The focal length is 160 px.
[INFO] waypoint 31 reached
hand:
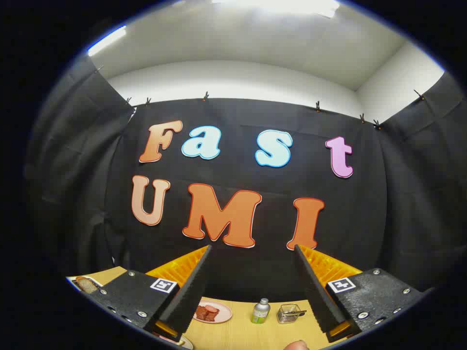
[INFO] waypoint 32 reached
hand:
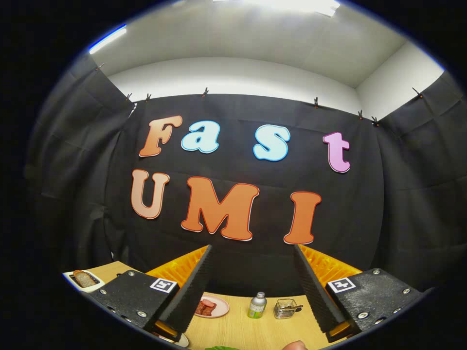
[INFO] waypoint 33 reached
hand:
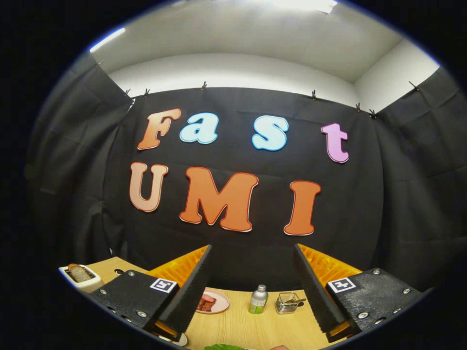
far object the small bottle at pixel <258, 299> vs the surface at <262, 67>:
surface at <262, 67>
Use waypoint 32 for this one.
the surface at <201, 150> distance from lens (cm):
88
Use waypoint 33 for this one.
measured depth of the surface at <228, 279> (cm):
64
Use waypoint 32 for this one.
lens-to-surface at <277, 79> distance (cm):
185
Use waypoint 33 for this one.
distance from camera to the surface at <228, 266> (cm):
66
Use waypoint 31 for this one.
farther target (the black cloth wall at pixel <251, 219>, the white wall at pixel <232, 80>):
white wall
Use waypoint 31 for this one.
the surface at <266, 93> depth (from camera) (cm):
180
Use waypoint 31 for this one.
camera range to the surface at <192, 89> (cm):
177
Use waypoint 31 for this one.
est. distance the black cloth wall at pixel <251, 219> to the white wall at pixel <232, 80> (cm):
209
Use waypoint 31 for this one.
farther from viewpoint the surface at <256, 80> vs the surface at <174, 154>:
surface at <256, 80>
